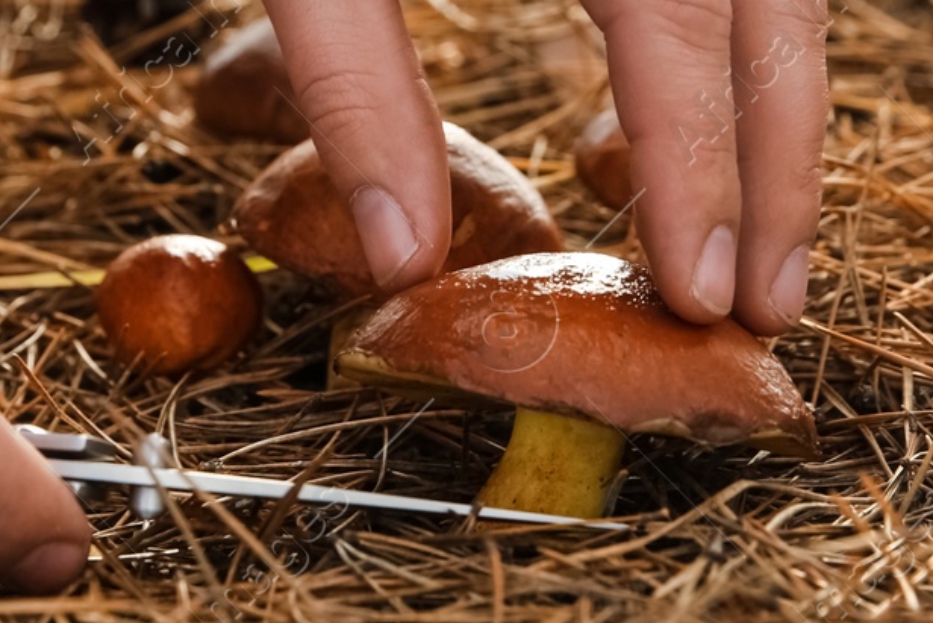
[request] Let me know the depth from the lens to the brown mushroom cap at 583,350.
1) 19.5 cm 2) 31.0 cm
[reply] 2
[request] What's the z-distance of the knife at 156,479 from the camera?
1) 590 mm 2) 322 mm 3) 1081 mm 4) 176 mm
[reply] 2
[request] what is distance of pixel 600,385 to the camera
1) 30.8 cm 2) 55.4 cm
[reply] 1
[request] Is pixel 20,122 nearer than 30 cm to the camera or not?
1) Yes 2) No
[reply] 2
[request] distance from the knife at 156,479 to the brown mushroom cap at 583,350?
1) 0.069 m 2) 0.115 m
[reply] 1
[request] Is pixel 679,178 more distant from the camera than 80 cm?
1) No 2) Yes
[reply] 1
